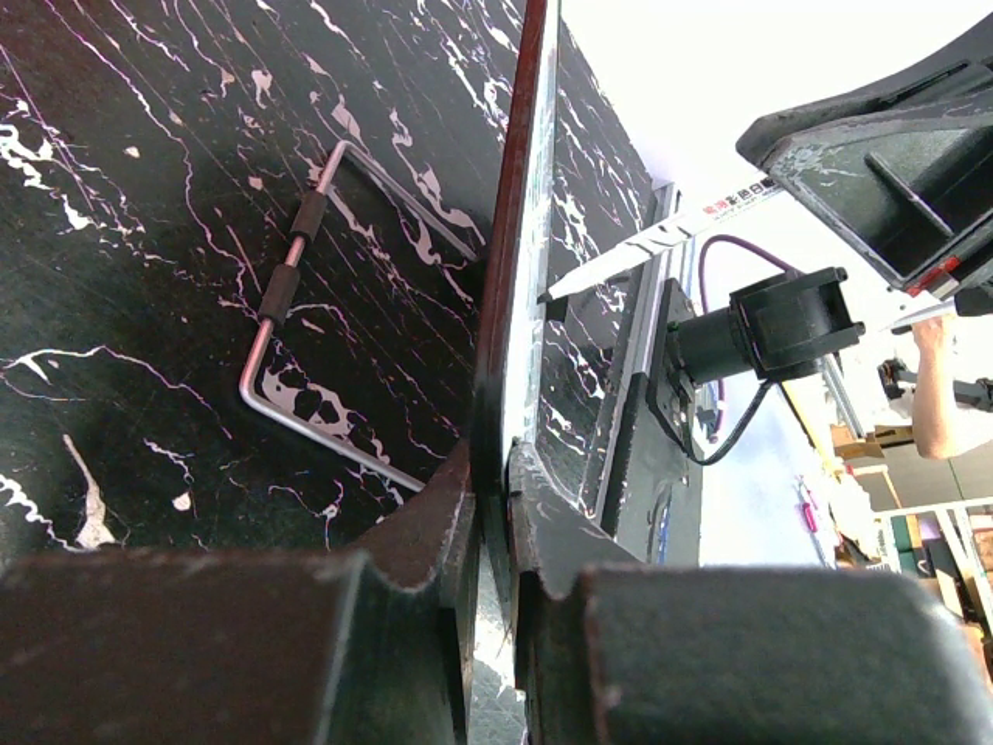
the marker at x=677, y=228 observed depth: 21.6 cm
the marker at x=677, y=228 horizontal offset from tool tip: 6.5 cm right
